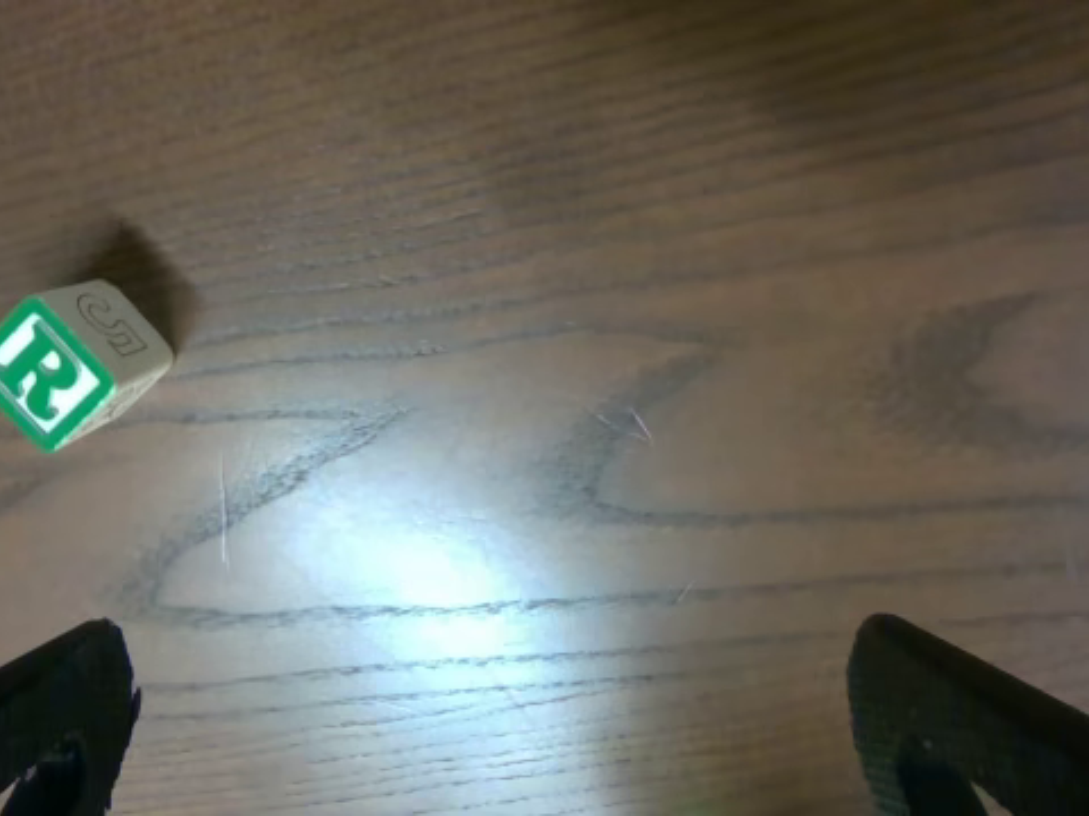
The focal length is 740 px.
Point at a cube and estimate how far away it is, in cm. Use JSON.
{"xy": [73, 354], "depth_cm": 17.5}
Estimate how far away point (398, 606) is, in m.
0.220
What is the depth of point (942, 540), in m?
0.199
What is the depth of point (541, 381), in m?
0.197
